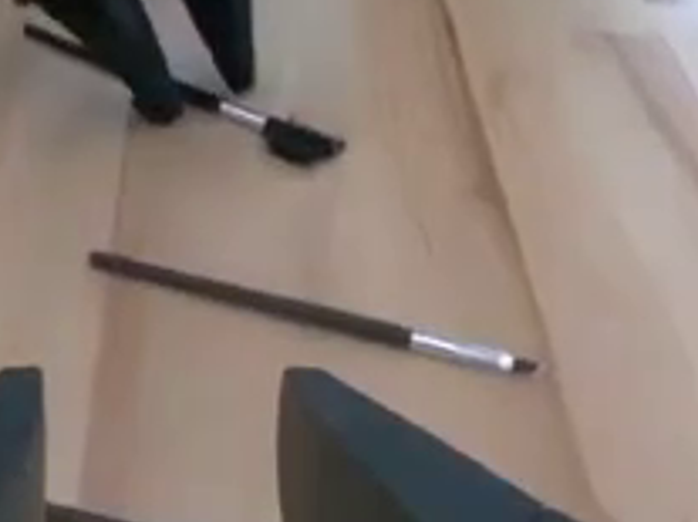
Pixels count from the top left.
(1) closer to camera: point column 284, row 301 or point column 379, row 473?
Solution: point column 379, row 473
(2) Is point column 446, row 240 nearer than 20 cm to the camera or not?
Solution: no
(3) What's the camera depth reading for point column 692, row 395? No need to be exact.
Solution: 36 cm
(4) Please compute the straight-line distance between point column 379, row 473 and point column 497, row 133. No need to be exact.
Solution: 37 cm
